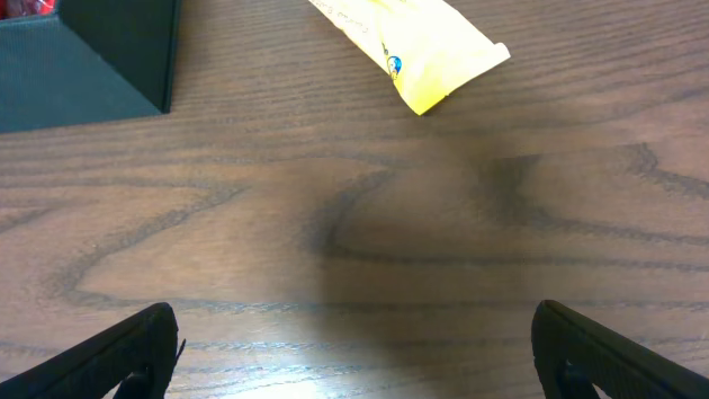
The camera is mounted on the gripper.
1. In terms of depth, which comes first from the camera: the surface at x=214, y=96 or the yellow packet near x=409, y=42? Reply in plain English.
Of the two, the surface at x=214, y=96 and the yellow packet near x=409, y=42, the one nearest the camera is the yellow packet near x=409, y=42.
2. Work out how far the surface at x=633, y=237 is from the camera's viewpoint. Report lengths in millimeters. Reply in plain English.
The depth of the surface at x=633, y=237 is 178 millimeters.
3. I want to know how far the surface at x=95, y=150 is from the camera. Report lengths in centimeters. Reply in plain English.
The estimated depth of the surface at x=95, y=150 from the camera is 21.3 centimeters.
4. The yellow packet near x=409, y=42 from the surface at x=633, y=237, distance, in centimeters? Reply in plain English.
The direct distance between the yellow packet near x=409, y=42 and the surface at x=633, y=237 works out to 14.7 centimeters.
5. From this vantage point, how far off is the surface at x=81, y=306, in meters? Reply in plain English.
Relative to the camera, the surface at x=81, y=306 sits at a depth of 0.187 meters.
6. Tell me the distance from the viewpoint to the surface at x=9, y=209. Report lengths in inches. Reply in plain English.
Seen from the camera, the surface at x=9, y=209 lies at a depth of 8.1 inches.
